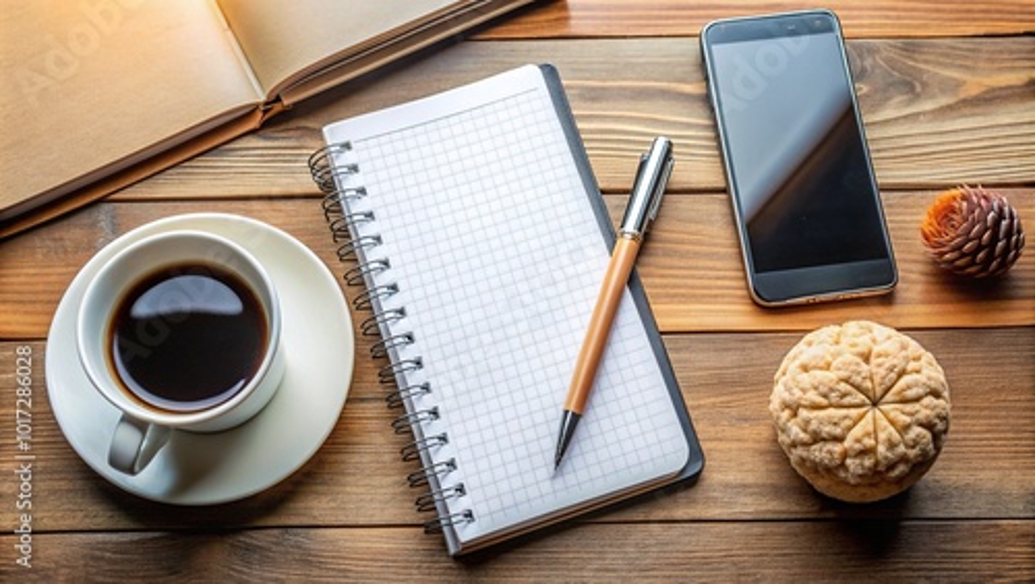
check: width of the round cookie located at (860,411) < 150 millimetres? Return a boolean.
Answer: true
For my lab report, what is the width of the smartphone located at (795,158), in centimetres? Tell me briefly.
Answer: Edge to edge, the smartphone located at (795,158) spans 6.7 centimetres.
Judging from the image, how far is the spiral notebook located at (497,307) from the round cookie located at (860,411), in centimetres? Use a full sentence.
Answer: Measured point to point, the spiral notebook located at (497,307) and the round cookie located at (860,411) are 17.1 centimetres apart.
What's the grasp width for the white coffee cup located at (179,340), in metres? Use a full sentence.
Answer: Measured across, the white coffee cup located at (179,340) comes to 0.093 metres.
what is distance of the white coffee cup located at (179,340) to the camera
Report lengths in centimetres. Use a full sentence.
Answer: The camera sees the white coffee cup located at (179,340) at a depth of 75.4 centimetres.
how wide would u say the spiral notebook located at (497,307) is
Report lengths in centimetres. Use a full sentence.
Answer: Measured across, the spiral notebook located at (497,307) comes to 12.6 centimetres.
